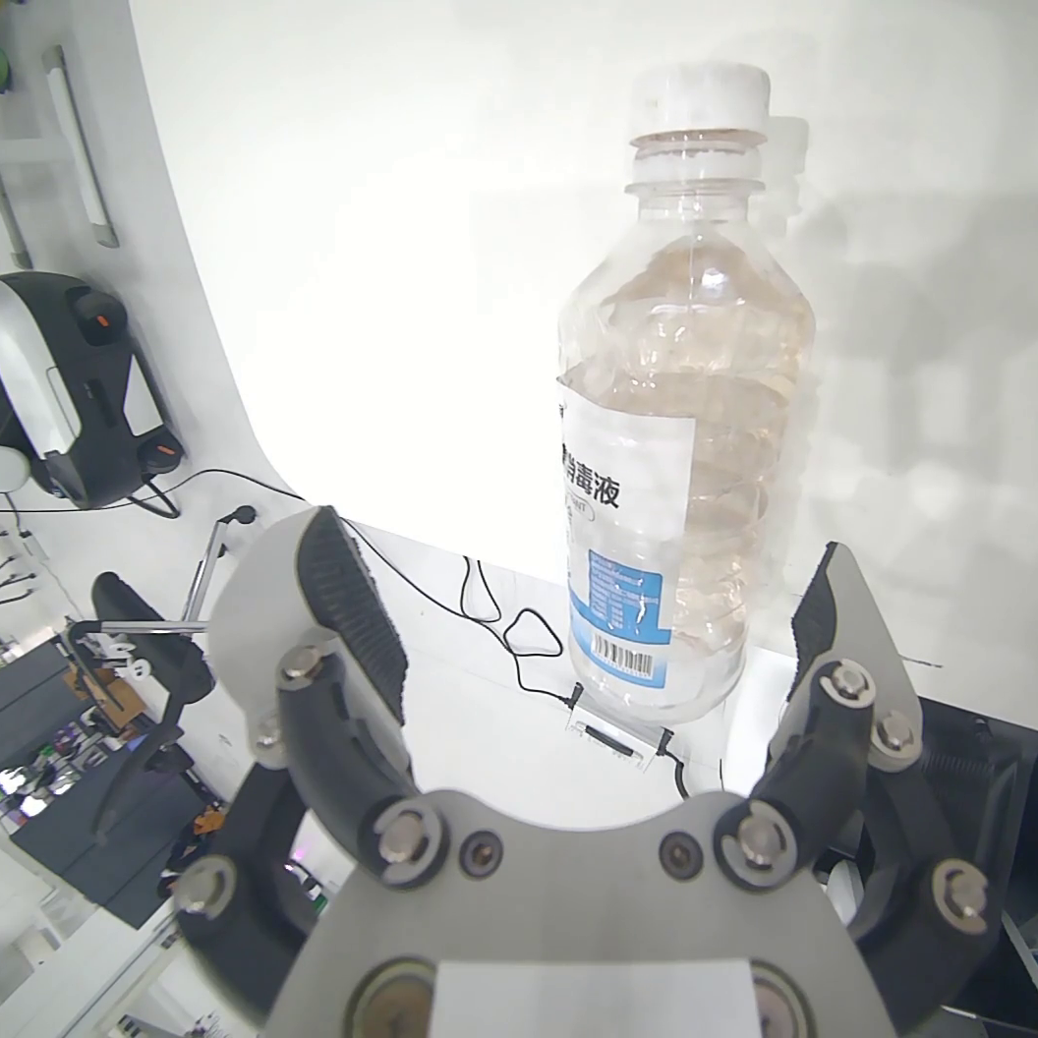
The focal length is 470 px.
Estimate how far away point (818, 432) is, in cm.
15.2
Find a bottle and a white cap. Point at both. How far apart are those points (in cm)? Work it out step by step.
Bottle: at (683, 344), depth ~ 9.6 cm
White cap: at (696, 95), depth ~ 7.9 cm
Gap in the image plane ~ 3.9 cm
Depth gap = 9.6 - 7.9 = 1.7 cm
Straight-line distance = sqrt(gap in the image plane**2 + depth gap**2) = sqrt(3.9**2 + 1.7**2) = 4.3 cm
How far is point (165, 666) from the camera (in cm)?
127.4
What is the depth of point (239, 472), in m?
1.424
